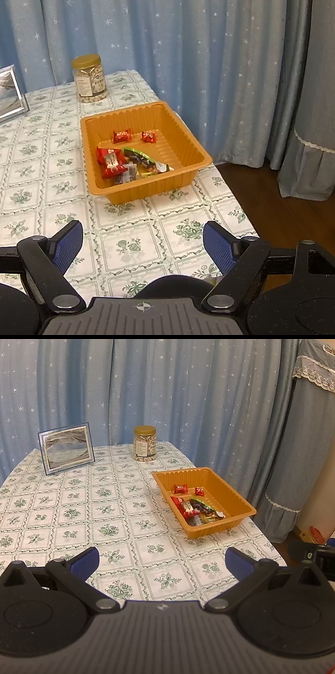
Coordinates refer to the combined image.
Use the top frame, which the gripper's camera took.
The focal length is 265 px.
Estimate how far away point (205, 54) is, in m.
1.041
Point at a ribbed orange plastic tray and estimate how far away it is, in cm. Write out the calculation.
Position in the image: (190, 147)
Edge pixels: (85, 164), (196, 139)
Size in pixels = sqrt((196 - 85)^2 + (164 - 139)^2) = 114 px
Actual size: about 21.5 cm
Distance = focal length * actual size / size in pixels = 265 * 21.5 / 114 = 50.0 cm
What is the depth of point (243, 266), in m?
0.072
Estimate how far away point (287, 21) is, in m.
1.052
